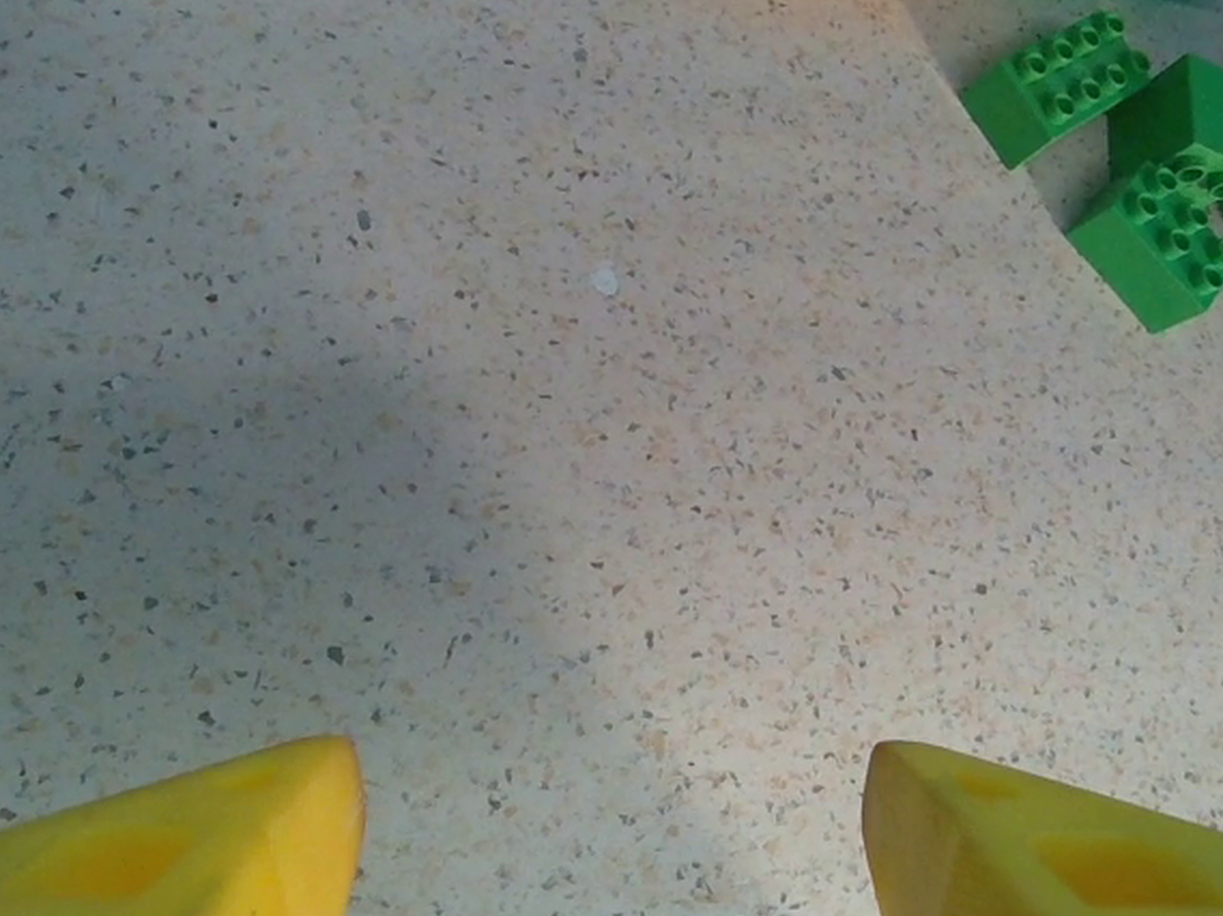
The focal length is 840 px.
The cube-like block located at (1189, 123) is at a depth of 0.276 m.
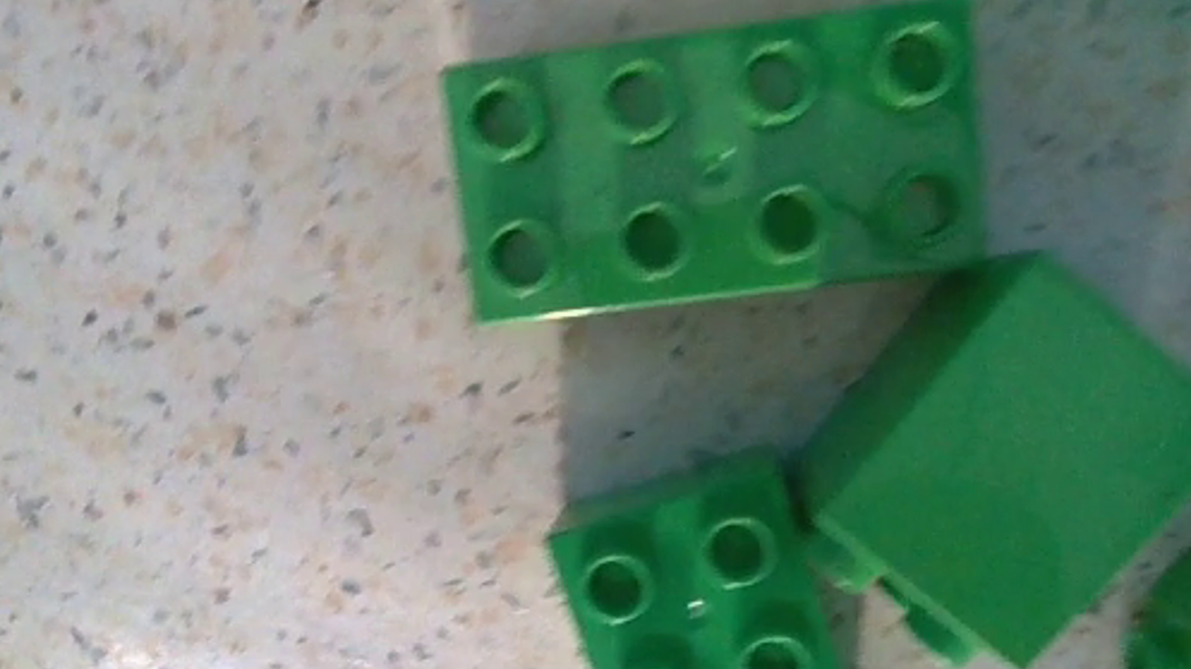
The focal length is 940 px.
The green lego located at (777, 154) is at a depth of 0.111 m.
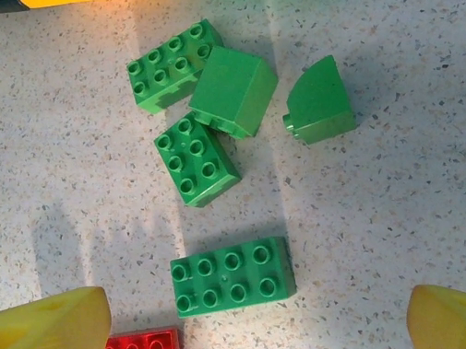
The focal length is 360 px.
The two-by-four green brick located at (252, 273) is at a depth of 0.186 m.
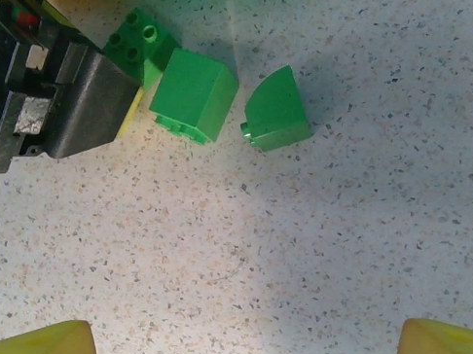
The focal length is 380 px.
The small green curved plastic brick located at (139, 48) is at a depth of 0.227 m.
